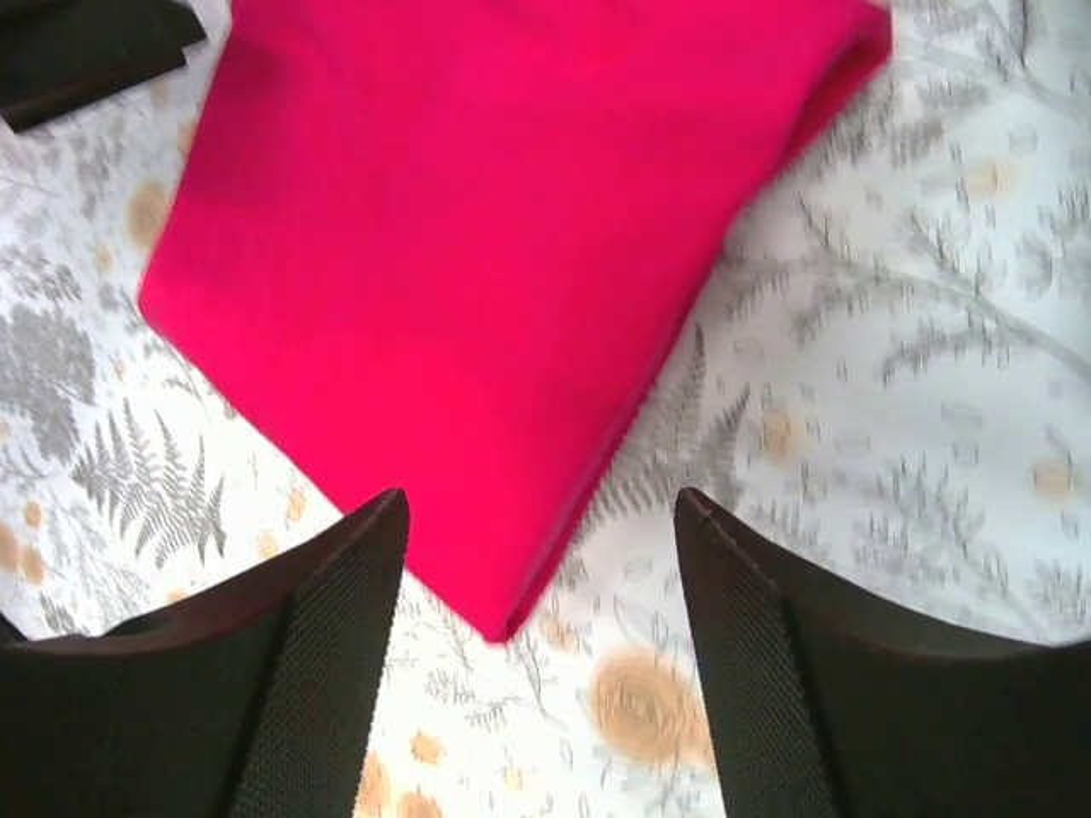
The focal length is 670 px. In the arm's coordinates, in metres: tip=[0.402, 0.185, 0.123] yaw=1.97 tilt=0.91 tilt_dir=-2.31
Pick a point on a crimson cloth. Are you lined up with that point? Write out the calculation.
Crimson cloth: pixel (440, 242)
Spot straight below the gripper: (682, 450)
Error right in the image ≈ -0.085 m
Error up in the image ≈ 0.076 m
Image right, in the arm's axes = (cos(yaw), sin(yaw)) = (cos(1.97), sin(1.97)) = (-0.389, 0.921)
Image up, in the arm's axes = (-sin(yaw), cos(yaw)) = (-0.921, -0.389)
Move = error right × image right + error up × image up = -0.085 × (-0.389, 0.921) + 0.076 × (-0.921, -0.389) = (-0.037, -0.108) m
Target = tip + move = (0.402, 0.185) + (-0.037, -0.108) = (0.365, 0.077) m
Length of the move = √((-0.037)² + (-0.108)²) = 0.114 m
Lined up (within 0.02 m)? 0.114 ≥ 0.02, so no
